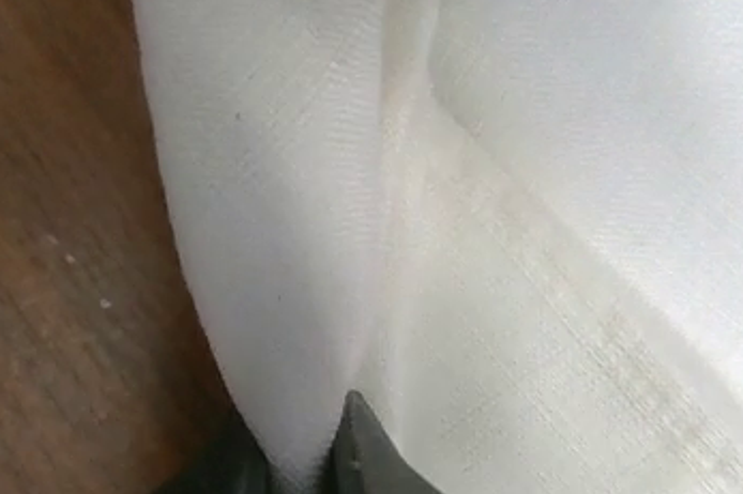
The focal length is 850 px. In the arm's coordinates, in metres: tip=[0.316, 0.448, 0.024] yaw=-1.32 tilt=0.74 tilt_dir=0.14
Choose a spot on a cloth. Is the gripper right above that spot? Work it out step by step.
Cloth: at (611, 191)
Where the gripper would land: (304, 407)
Offset right in the picture: about 0.054 m
Offset up in the picture: about 0.039 m
Picture right, in the arm's axes = (cos(yaw), sin(yaw)) = (cos(-1.32), sin(-1.32)) = (0.248, -0.969)
Picture up, in the arm's axes = (-sin(yaw), cos(yaw)) = (0.969, 0.248)
Move = offset right * picture right + offset up * picture up = 0.054 * (0.248, -0.969) + 0.039 * (0.969, 0.248) = (0.051, -0.043) m
Target = tip + move = (0.316, 0.448) + (0.051, -0.043) = (0.367, 0.405) m
Distance to move = sqrt(0.051^2 + (-0.043)^2) = 0.067 m
Lined up (within 0.02 m)? 0.067 >= 0.02, so no
